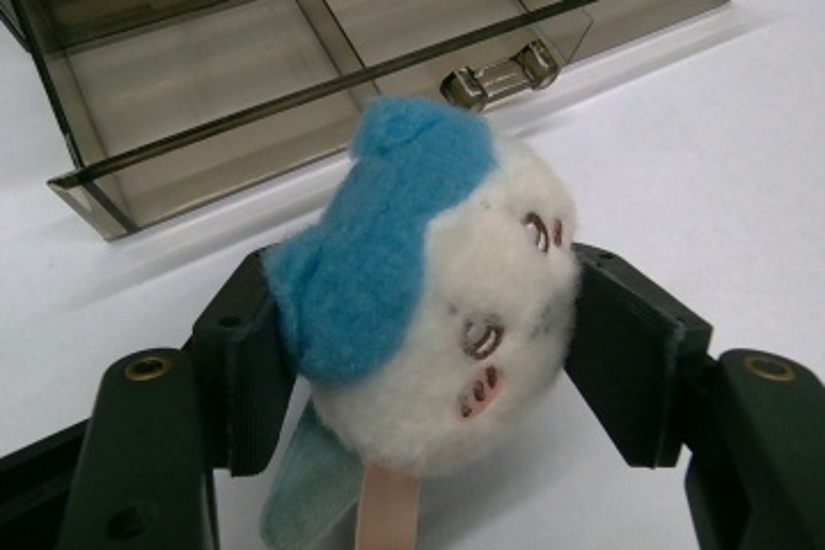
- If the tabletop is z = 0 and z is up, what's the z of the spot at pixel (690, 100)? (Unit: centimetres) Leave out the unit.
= 0.0
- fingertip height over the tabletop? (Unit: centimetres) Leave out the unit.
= 2.1
